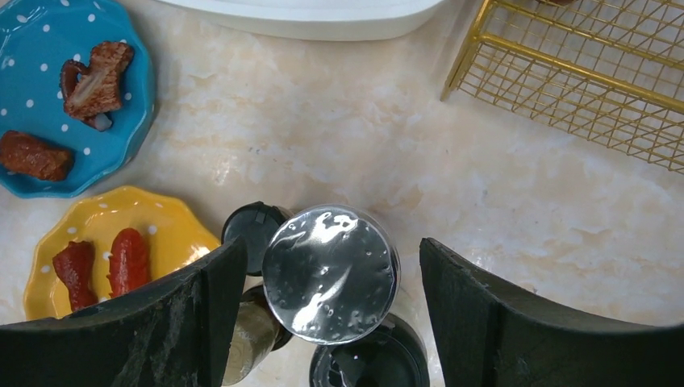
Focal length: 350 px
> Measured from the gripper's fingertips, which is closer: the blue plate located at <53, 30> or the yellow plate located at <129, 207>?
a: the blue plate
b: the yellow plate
b
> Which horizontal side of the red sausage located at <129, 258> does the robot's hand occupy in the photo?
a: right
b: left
a
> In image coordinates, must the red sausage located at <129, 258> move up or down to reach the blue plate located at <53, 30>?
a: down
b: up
b
